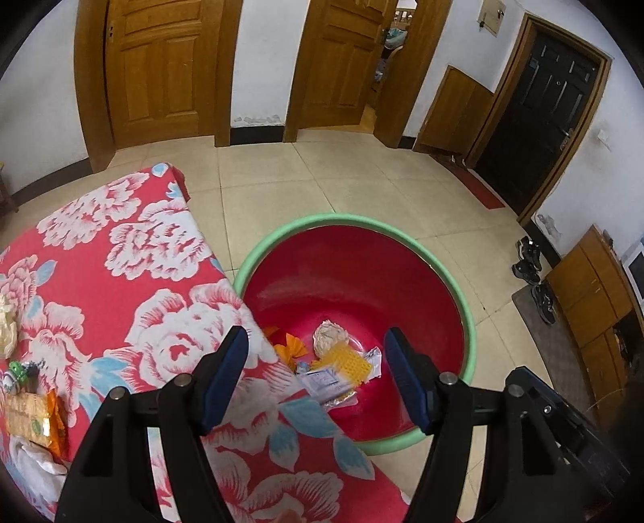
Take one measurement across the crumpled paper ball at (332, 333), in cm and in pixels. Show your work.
Real span ~ 6.0 cm
Opposite edges: (313, 344), (343, 328)
Span in the image = sqrt((343 - 313)**2 + (344 - 328)**2) = 34 px
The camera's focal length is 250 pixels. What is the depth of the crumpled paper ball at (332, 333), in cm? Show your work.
Depth = focal length * real span / span in the image = 250 * 6.0 / 34 = 44.1 cm
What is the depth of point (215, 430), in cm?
11.5
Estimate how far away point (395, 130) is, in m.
1.76
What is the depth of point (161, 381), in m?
0.12
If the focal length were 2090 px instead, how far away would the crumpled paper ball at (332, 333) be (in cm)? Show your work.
Depth = focal length * real span / span in the image = 2090 * 6.0 / 34 = 368.8 cm
